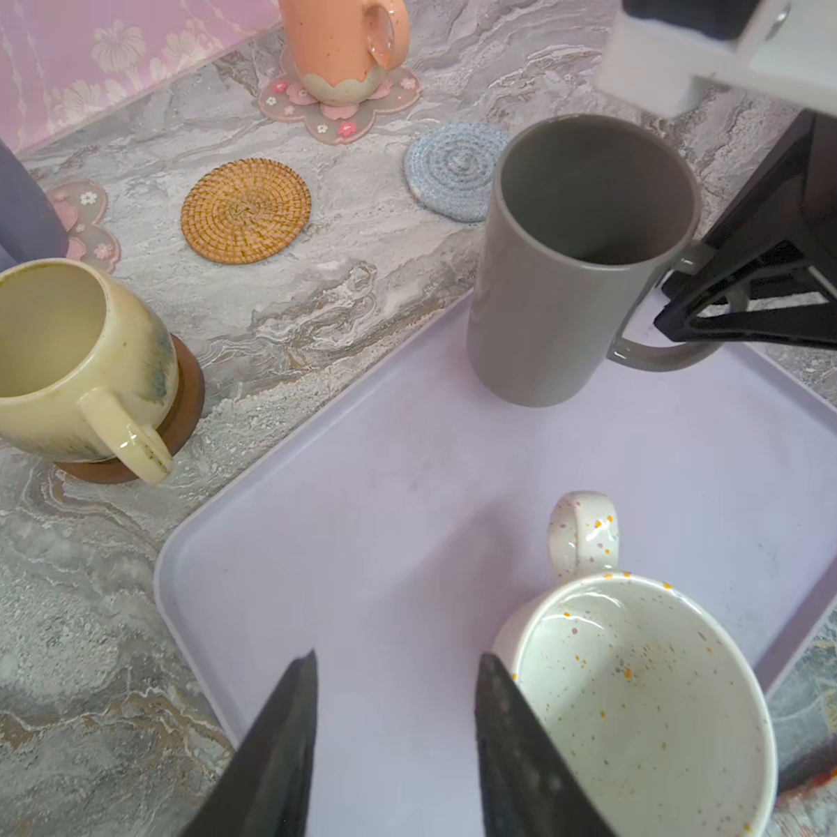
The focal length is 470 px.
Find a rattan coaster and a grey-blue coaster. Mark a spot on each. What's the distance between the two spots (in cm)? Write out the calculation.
Rattan coaster: pixel (250, 204), depth ~ 39.4 cm
Grey-blue coaster: pixel (454, 155), depth ~ 40.6 cm
Gap in the image plane ~ 17.9 cm
Depth gap = 40.6 - 39.4 = 1.2 cm
Straight-line distance = sqrt(gap in the image plane**2 + depth gap**2) = sqrt(17.9**2 + 1.2**2) = 17.9 cm
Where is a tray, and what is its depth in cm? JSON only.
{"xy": [366, 550], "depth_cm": 28.2}
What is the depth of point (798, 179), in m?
0.150
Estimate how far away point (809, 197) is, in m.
0.133
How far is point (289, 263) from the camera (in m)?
0.375
